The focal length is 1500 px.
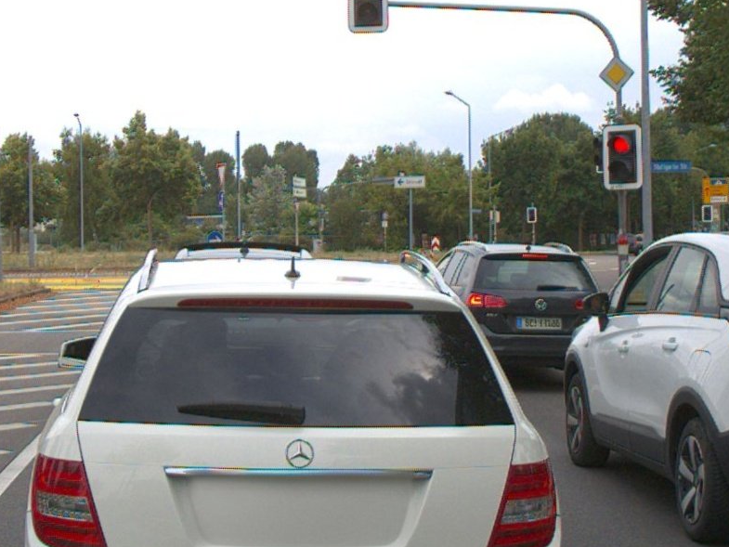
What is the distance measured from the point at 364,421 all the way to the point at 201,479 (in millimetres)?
497

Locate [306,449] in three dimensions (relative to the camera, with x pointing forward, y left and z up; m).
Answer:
(4.27, 0.16, -0.48)

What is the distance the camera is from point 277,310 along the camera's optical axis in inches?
181

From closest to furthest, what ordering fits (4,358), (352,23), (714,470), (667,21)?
(714,470) < (4,358) < (352,23) < (667,21)

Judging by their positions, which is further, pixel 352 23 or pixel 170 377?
pixel 352 23

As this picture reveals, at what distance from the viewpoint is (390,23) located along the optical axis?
2414 centimetres

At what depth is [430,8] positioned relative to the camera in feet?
80.4

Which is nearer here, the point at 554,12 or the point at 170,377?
the point at 170,377

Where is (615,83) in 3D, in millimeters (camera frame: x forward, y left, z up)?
(24355, -4021, 2923)

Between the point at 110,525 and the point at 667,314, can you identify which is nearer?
the point at 110,525

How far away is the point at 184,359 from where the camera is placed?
435cm

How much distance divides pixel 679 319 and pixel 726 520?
1274 millimetres

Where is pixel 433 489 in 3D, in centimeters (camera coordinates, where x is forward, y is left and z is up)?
(434, -19, -59)

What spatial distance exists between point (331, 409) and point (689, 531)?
4409 mm

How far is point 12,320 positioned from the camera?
991 inches

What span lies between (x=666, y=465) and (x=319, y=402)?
4.75 m

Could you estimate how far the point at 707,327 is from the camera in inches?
321

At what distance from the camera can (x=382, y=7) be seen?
24.1 m

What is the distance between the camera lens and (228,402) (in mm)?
4423

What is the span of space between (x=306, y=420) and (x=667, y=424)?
4.69 metres

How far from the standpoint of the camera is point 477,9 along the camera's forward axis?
24.4 metres

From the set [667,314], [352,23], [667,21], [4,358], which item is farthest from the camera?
[667,21]

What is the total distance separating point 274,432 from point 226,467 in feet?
0.55
